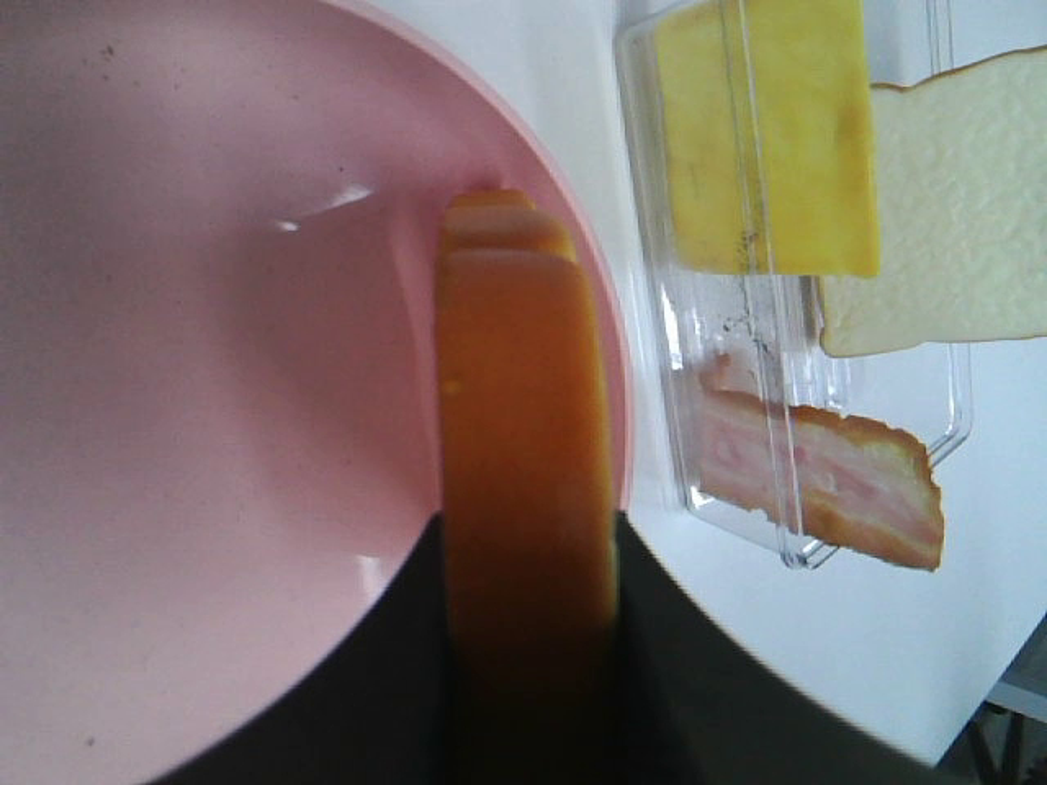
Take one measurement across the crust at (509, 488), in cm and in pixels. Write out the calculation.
Actual span ≈ 1.7 cm
Endpoints: (443, 491), (611, 484)
Apparent span = √((611 − 443)² + (491 − 484)²) = 168 px
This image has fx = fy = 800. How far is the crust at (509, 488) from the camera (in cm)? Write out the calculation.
Distance = focal length × actual span ÷ apparent span = 800 × 1.7 ÷ 168 = 8.1 cm
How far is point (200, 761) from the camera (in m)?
0.063
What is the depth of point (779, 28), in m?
0.215
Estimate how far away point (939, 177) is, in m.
0.298
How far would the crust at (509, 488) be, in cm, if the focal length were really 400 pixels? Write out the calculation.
Distance = focal length × actual span ÷ apparent span = 400 × 1.7 ÷ 168 = 4.0 cm
